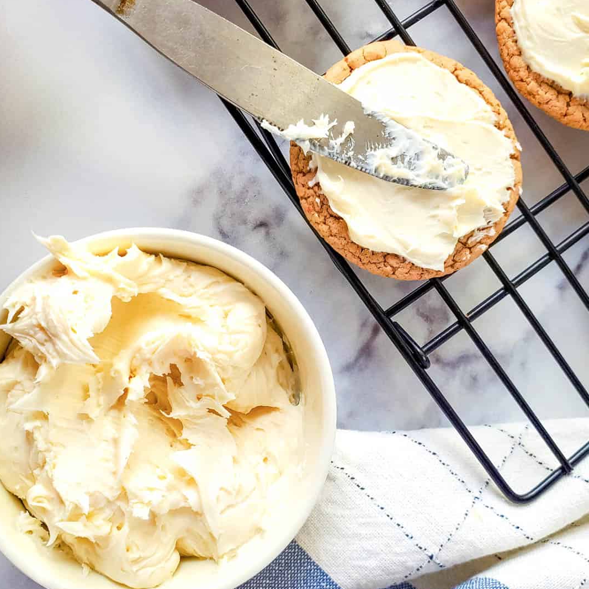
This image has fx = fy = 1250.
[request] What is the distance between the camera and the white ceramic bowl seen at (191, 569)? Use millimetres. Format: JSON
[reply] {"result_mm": 351}
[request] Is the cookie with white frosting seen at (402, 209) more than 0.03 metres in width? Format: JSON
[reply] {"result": true}
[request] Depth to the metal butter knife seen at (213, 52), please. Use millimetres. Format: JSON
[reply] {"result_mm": 348}
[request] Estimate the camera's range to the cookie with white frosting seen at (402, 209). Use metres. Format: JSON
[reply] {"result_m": 0.366}
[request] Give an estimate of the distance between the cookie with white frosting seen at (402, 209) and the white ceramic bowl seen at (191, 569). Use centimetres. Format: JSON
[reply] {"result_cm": 11.9}
